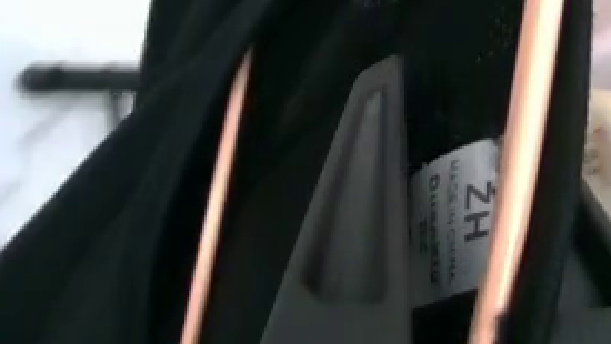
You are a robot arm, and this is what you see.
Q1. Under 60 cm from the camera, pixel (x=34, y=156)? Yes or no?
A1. No

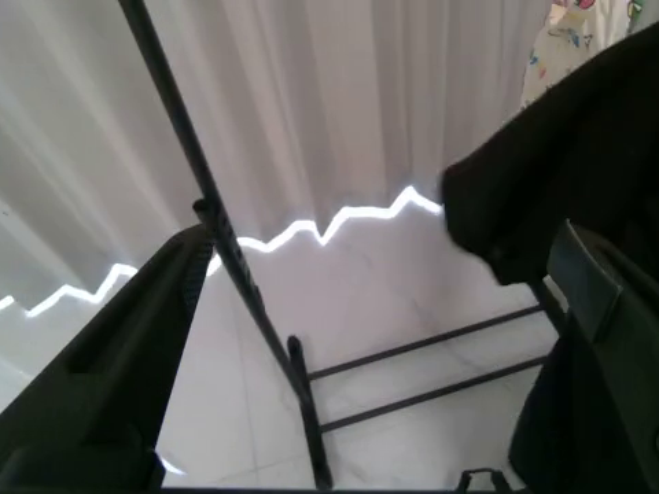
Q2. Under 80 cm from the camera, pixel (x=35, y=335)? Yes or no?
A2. No

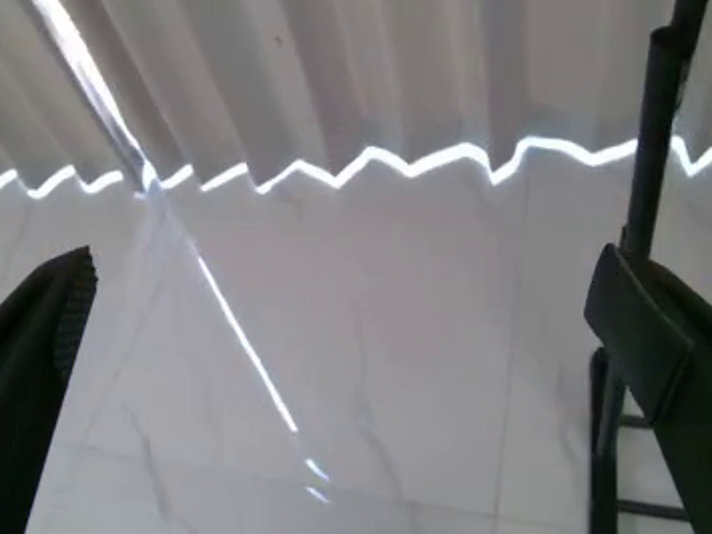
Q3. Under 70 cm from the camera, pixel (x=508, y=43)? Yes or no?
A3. No

